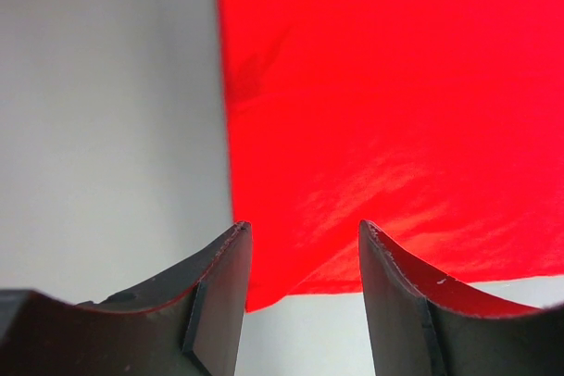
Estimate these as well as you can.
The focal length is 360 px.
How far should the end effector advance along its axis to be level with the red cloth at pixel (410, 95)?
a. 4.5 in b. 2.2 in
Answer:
a
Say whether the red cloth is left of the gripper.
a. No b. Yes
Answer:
a
